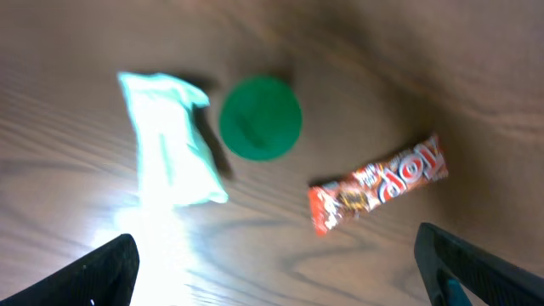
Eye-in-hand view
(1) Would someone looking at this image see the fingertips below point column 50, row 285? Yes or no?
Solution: No.
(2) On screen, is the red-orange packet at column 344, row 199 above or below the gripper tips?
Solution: Above.
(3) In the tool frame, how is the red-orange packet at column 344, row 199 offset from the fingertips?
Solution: 0.078m right, then 0.094m down, then 0.171m forward.
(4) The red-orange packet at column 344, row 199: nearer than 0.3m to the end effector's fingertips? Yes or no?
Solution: Yes.
